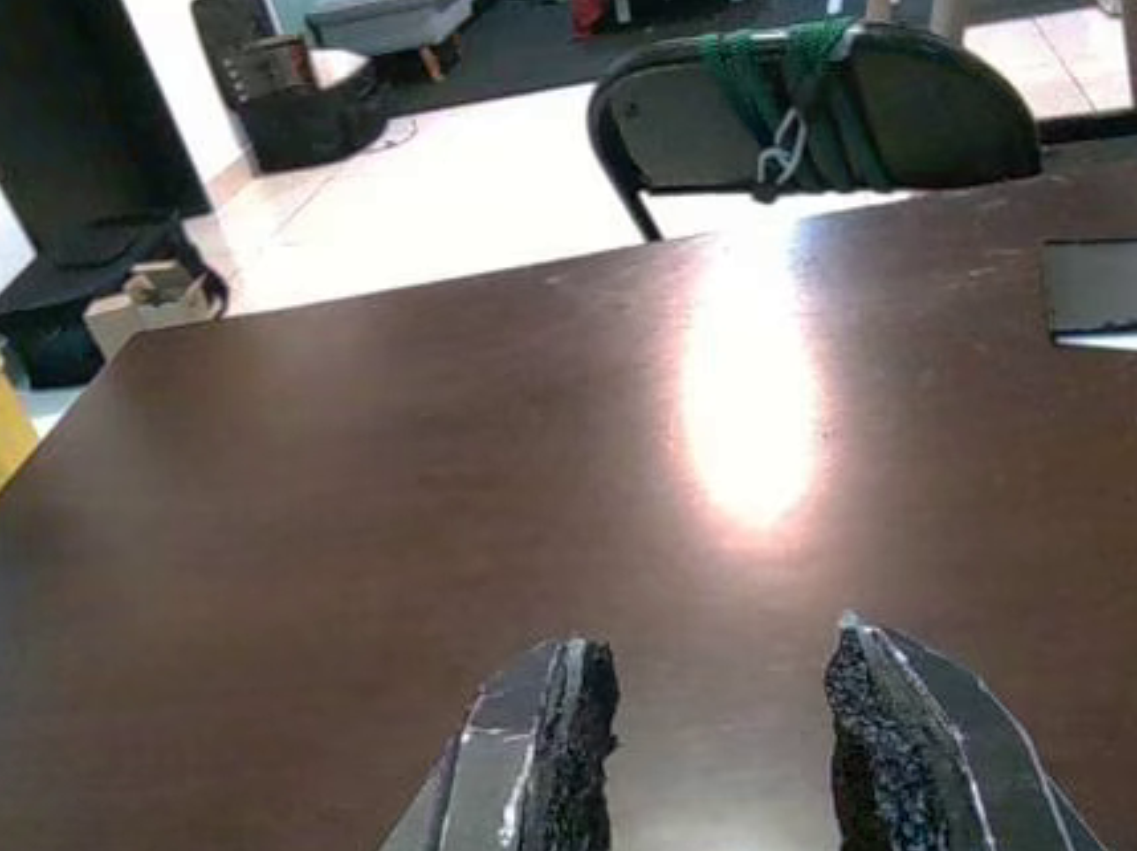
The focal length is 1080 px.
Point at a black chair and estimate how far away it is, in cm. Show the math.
Position in the image: (817, 107)
Edge pixels: (591, 148), (1007, 83)
Size in pixels = √((1007 − 591)² + (148 − 83)²) = 421 px
Real size ≈ 35.3 cm
Distance from the camera = focal length × real size ÷ size in pixels = 1080 × 35.3 ÷ 421 = 90.6 cm
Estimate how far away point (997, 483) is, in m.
0.392
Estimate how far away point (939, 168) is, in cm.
86.8
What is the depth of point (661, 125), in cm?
92.8
